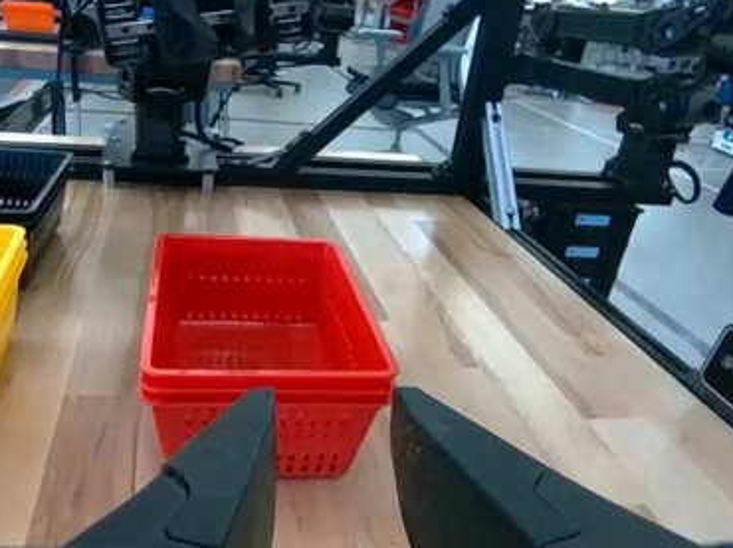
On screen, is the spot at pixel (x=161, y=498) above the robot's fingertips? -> no
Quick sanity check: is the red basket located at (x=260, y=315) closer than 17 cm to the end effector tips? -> no
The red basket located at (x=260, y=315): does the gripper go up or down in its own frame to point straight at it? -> down
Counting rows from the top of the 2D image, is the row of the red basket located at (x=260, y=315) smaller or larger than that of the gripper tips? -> smaller
